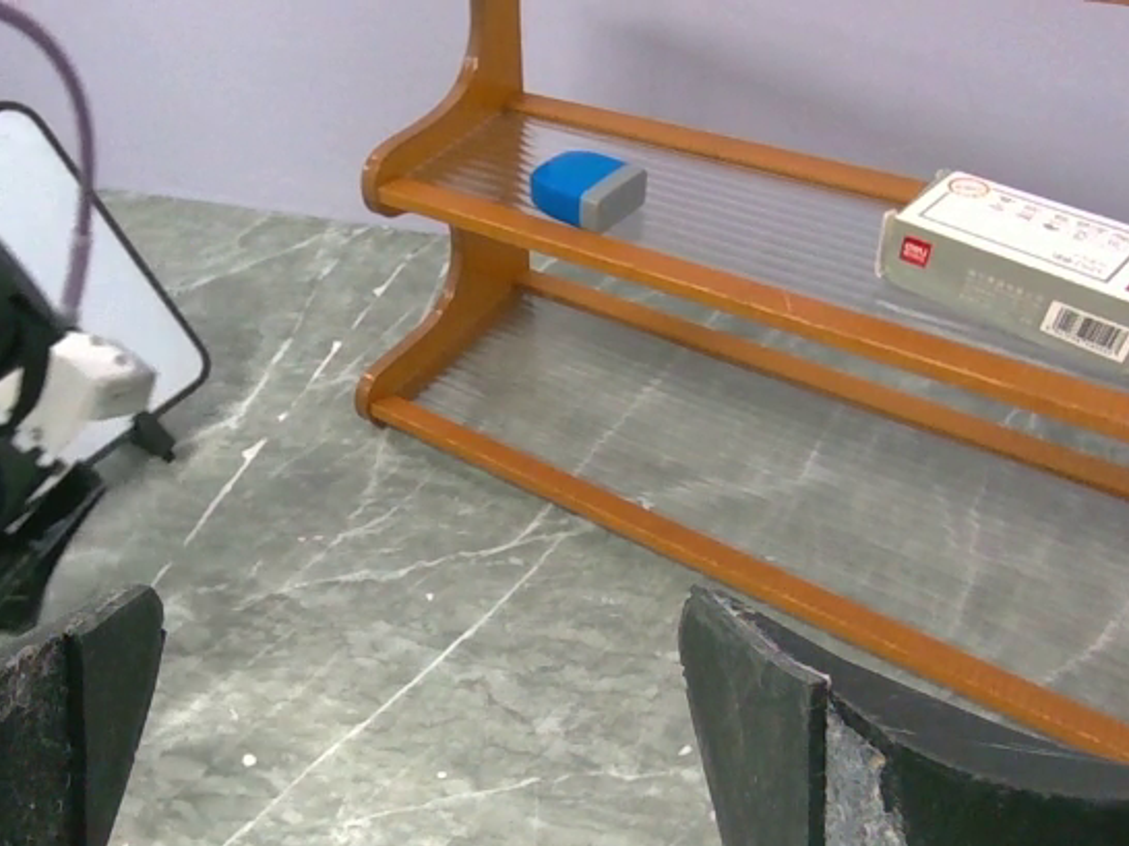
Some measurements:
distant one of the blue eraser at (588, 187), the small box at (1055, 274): blue eraser
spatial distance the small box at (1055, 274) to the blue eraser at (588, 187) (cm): 21.3
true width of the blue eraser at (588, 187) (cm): 6.0
